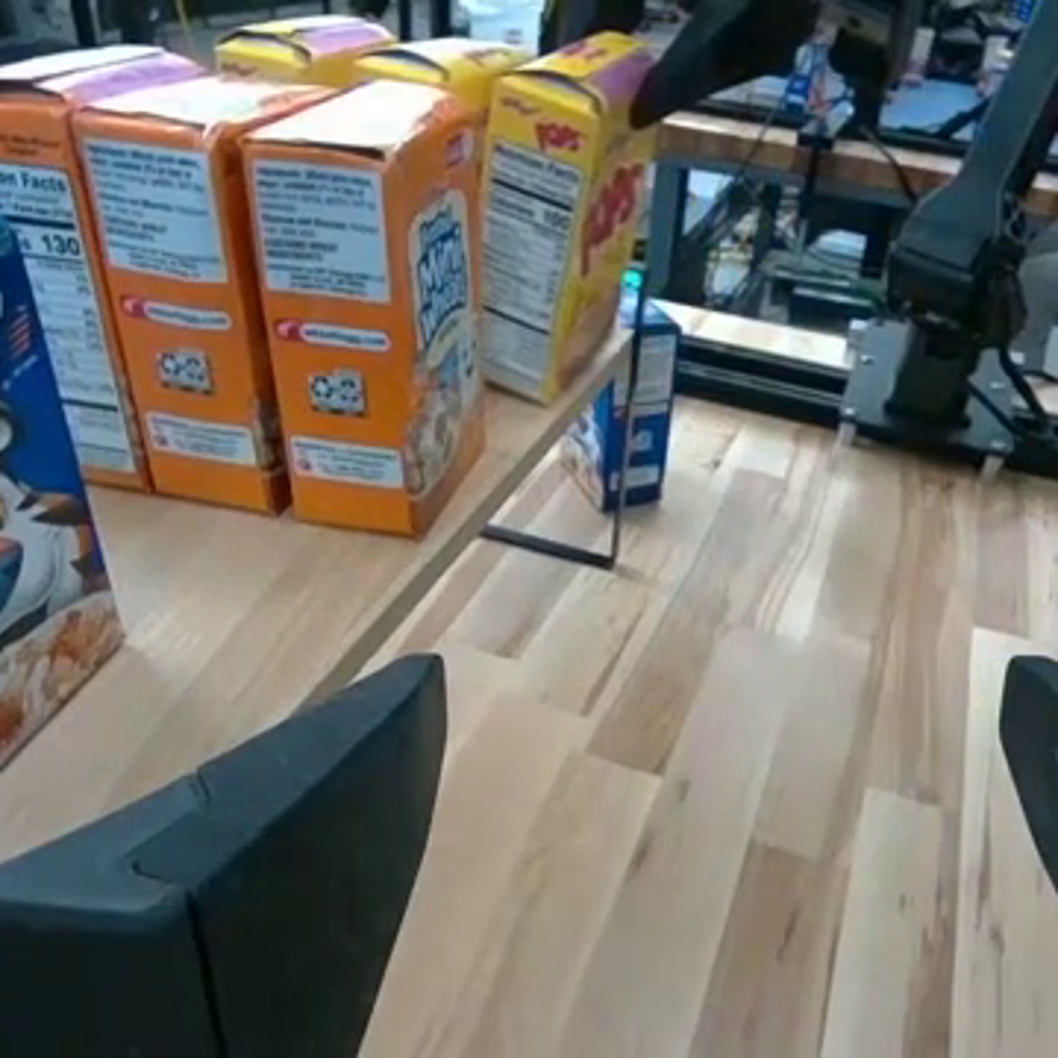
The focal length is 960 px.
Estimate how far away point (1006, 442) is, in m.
0.695
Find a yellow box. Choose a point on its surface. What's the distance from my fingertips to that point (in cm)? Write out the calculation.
Where the fingertips would meet: pixel (737, 703), depth ≈ 11.0 cm
Yellow box: pixel (286, 48), depth ≈ 34.8 cm
Ahead = object depth - fingertip depth = 34.8 - 11.0 = 23.8 cm
Right of the fingertips ≈ -14.4 cm
Down from the fingertips ≈ -19.9 cm
Total distance = √(ahead² + right² + down²) = √(23.8² + (-14.4)² + (-19.9)²) = 34.2 cm
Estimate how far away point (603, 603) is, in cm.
53.1
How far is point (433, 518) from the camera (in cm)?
31.8
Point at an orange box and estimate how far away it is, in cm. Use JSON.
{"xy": [157, 133], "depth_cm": 24.5}
